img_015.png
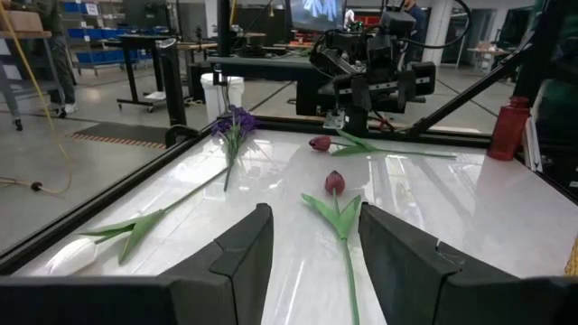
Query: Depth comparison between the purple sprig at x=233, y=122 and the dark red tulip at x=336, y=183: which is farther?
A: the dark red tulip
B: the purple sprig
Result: B
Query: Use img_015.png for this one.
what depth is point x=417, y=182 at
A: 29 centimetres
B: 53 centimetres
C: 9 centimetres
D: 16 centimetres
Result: B
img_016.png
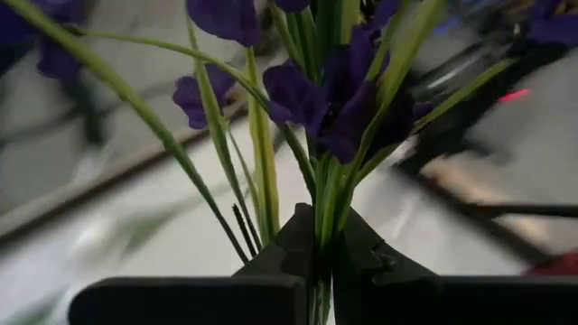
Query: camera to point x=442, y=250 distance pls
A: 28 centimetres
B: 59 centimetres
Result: B
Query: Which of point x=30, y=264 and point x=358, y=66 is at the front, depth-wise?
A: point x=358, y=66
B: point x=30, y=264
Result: A
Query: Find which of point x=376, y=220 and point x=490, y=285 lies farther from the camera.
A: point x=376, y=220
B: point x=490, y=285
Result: A
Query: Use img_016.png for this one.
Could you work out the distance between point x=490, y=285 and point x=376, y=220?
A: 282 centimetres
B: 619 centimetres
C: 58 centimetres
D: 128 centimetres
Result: C
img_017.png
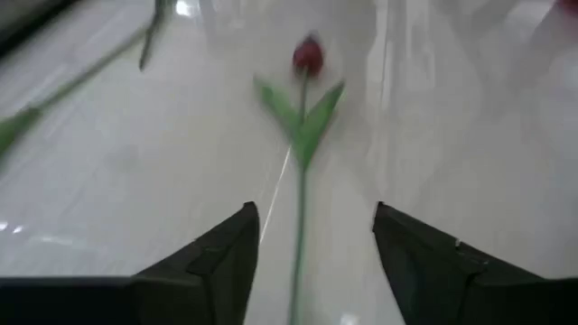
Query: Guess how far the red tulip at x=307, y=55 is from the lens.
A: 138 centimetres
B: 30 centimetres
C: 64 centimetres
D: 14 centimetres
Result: B
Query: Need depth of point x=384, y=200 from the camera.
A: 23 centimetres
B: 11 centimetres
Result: A
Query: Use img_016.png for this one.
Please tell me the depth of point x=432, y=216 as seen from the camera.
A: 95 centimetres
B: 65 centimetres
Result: B
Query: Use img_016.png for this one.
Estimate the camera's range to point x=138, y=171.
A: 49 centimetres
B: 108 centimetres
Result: A
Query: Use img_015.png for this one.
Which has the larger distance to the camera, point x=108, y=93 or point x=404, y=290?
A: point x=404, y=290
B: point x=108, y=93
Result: B
